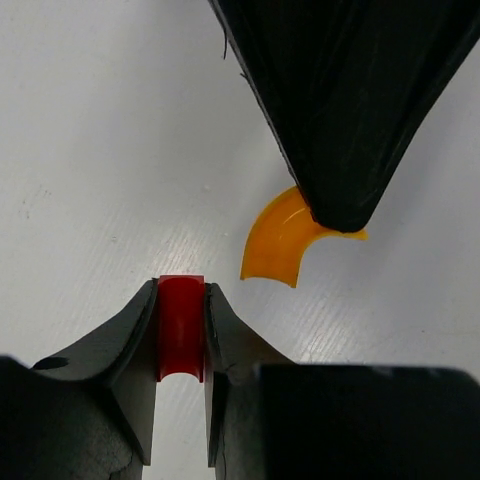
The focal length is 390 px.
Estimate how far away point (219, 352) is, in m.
0.08
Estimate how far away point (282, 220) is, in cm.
10.5
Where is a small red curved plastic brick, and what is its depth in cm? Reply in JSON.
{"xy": [181, 292], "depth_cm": 12.9}
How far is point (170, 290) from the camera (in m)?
0.13
